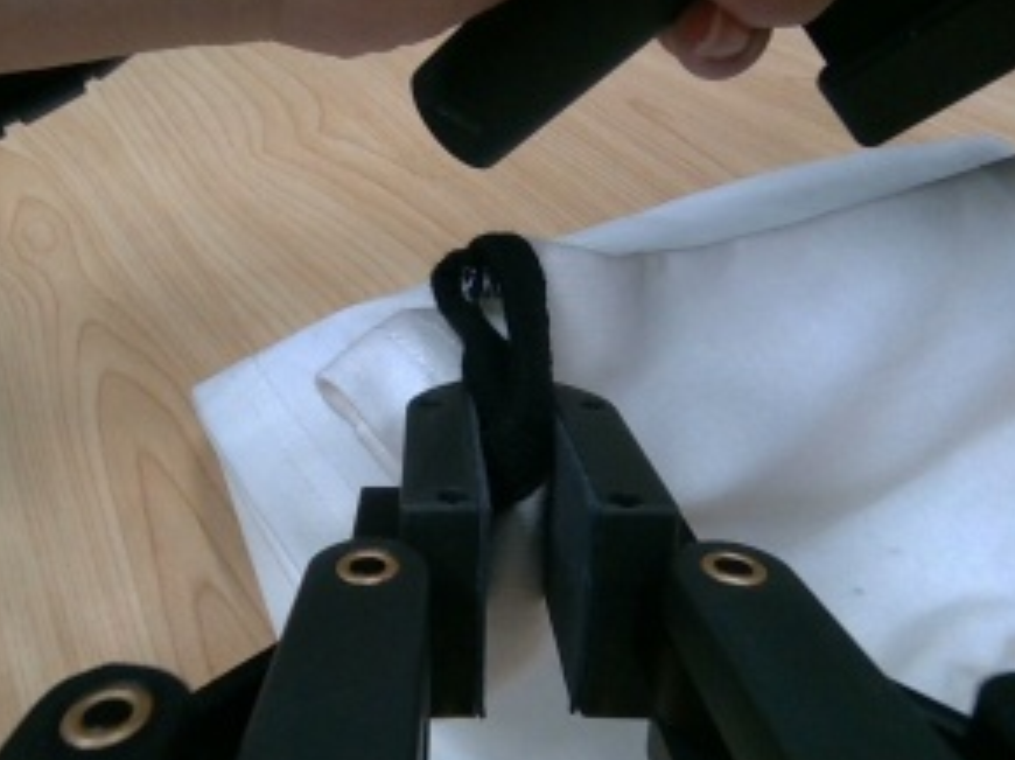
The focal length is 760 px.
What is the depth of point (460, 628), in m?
0.074
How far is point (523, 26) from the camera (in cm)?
12.1
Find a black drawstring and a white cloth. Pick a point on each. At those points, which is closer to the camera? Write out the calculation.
Black drawstring: pixel (498, 376), depth ≈ 10.1 cm
White cloth: pixel (838, 323), depth ≈ 13.2 cm
Comparison: 10.1 < 13.2
Closer to the camera: black drawstring
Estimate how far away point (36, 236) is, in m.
0.299
